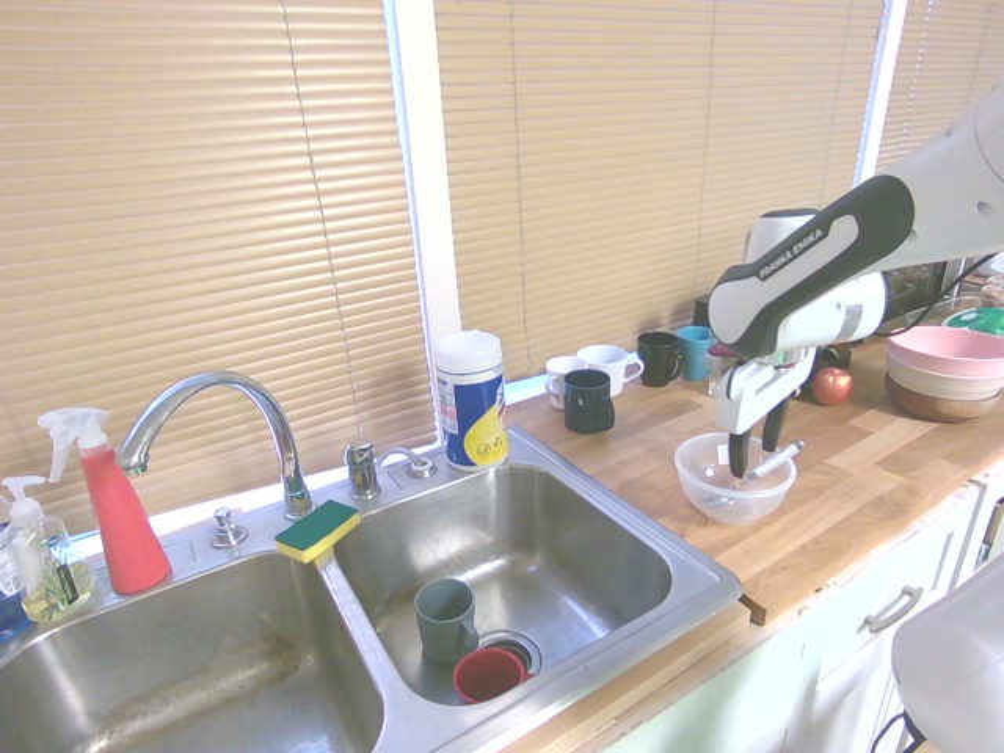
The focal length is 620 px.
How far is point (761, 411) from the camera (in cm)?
78.6
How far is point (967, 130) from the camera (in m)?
0.43
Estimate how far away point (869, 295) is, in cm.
62.5
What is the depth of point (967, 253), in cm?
46.8
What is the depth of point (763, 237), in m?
0.71
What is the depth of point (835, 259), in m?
0.51
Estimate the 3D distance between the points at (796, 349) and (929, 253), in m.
0.19
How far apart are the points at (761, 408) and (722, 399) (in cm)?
6.7
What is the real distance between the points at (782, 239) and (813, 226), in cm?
16.9
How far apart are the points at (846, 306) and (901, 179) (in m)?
0.18
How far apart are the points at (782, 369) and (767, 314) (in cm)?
20.6
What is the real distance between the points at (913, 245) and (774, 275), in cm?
12.3
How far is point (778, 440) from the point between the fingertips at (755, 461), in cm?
4.8
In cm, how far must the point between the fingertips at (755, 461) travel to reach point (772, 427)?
5.5
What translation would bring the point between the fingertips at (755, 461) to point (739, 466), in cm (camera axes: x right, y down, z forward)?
-3.8, 0.1, -4.0
